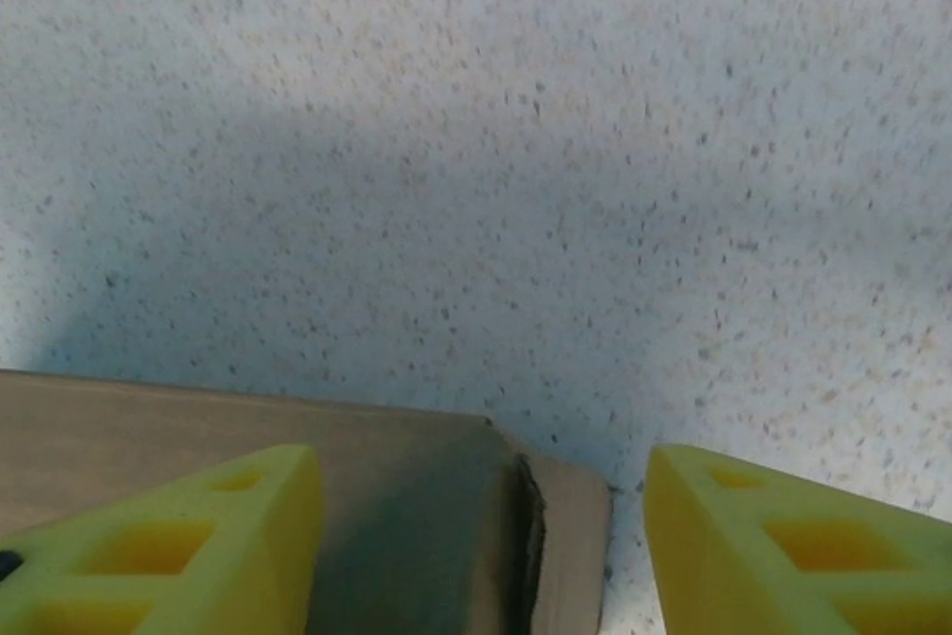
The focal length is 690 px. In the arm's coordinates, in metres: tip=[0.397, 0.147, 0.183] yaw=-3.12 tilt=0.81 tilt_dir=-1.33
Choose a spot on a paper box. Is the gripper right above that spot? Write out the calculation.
Paper box: pixel (117, 429)
Spot straight below the gripper: (503, 475)
Offset right in the image ≈ -0.071 m
Offset up in the image ≈ 0.008 m
Image right, in the arm's axes = (cos(yaw), sin(yaw)) = (cos(-3.12), sin(-3.12)) = (-1.000, -0.022)
Image up, in the arm's axes = (-sin(yaw), cos(yaw)) = (0.022, -1.000)
Move = offset right × image right + offset up × image up = -0.071 × (-1.000, -0.022) + 0.008 × (0.022, -1.000) = (0.071, -0.006) m
Goal = tip + move = (0.397, 0.147) + (0.071, -0.006) = (0.468, 0.141) m
Length of the move = √(0.071² + (-0.006)²) = 0.071 m
Lined up (within 0.02 m)? 0.071 ≥ 0.02, so no
